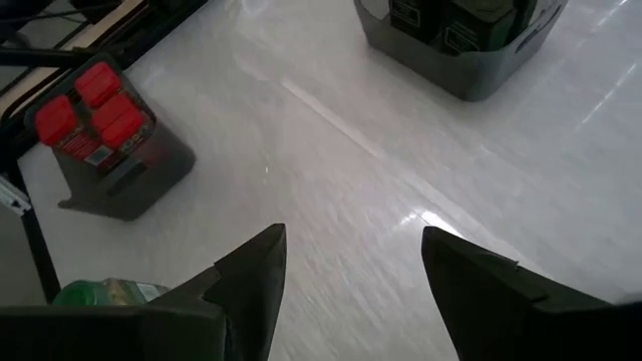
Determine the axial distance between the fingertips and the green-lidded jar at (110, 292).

approx. 5.0 inches

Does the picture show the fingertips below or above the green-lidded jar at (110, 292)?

above

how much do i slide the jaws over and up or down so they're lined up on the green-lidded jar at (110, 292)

7.7 inches to the left; 5.1 inches down

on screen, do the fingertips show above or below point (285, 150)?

below

